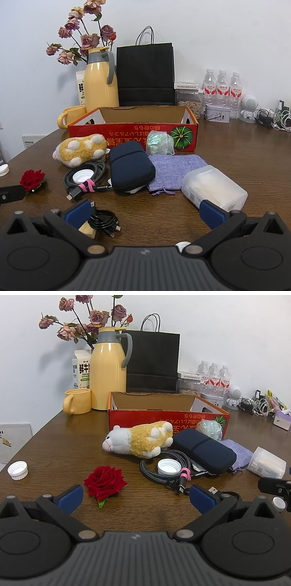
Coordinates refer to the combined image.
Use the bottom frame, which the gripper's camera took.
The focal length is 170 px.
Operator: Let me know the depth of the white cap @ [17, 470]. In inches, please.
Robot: 9.1
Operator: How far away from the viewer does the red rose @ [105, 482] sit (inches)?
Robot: 8.6
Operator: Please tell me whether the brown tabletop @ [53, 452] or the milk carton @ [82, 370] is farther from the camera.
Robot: milk carton
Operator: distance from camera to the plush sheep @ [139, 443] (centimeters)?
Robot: 28.0
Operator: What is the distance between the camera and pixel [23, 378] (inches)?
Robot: 28.5
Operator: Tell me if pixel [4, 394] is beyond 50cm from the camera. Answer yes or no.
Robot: Yes.
